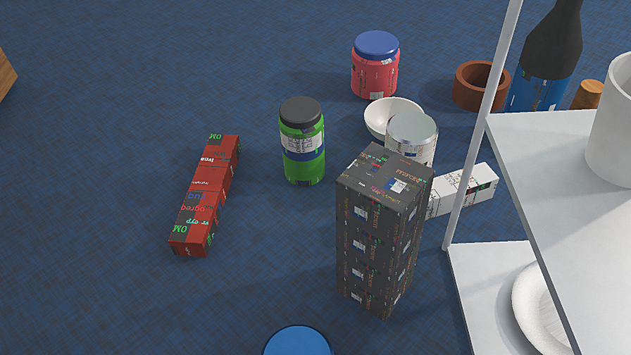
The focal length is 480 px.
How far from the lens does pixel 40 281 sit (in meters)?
0.658

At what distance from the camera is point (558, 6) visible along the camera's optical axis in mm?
628

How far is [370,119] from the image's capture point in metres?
0.831

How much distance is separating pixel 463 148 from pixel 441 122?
2.79 inches

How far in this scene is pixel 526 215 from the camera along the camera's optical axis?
1.314ft

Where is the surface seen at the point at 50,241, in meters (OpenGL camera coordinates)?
(-0.392, -0.094, -0.704)

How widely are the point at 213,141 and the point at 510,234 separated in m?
0.480

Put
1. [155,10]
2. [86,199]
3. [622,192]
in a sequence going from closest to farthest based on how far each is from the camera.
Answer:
[622,192] → [86,199] → [155,10]

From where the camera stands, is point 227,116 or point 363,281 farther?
point 227,116

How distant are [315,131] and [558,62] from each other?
0.346 m

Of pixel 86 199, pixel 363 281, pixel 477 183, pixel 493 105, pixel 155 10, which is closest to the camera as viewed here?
pixel 363 281

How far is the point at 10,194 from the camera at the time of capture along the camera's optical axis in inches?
30.34

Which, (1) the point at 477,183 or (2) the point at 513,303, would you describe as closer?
(2) the point at 513,303

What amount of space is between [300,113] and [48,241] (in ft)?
1.367

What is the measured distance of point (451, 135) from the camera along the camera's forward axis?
824mm

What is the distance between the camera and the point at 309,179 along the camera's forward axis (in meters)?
0.739

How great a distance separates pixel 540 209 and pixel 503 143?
8.3cm

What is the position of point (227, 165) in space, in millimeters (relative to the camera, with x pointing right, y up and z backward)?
(-137, 18, -746)

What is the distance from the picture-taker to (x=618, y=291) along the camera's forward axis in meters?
0.351

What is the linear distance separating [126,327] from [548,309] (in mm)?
529

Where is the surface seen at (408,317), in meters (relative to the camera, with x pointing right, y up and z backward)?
(0.118, -0.177, -0.602)

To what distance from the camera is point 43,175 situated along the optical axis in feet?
2.611
